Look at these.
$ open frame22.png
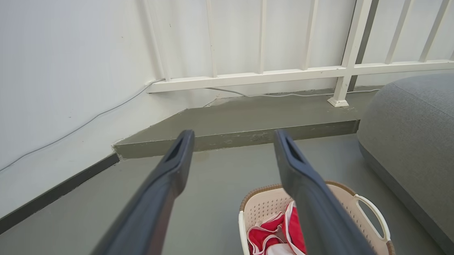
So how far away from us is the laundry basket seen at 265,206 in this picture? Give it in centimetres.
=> The range from the camera to the laundry basket seen at 265,206 is 54 centimetres.
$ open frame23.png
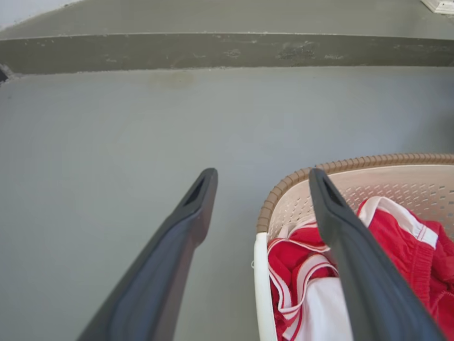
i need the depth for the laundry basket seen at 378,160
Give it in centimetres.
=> Along the camera's viewing axis, the laundry basket seen at 378,160 is 22 centimetres out.
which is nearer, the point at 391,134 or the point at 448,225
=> Of the point at 391,134 and the point at 448,225, the one in front from the camera's view is the point at 448,225.
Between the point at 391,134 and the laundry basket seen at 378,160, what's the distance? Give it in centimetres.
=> In the real scene, the point at 391,134 and the laundry basket seen at 378,160 are separated by 21 centimetres, point to point.
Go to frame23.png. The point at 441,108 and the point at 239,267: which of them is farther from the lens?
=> Of the point at 441,108 and the point at 239,267, the one sitting further away is the point at 441,108.
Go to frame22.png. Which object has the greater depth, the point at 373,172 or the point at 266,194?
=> Measured from the camera, the farther of the point at 373,172 and the point at 266,194 is the point at 373,172.
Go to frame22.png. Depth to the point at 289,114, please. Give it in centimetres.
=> The point at 289,114 appears at a camera distance of 92 centimetres.
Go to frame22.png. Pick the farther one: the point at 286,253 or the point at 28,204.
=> Of the two, the point at 286,253 and the point at 28,204, the farther is the point at 28,204.
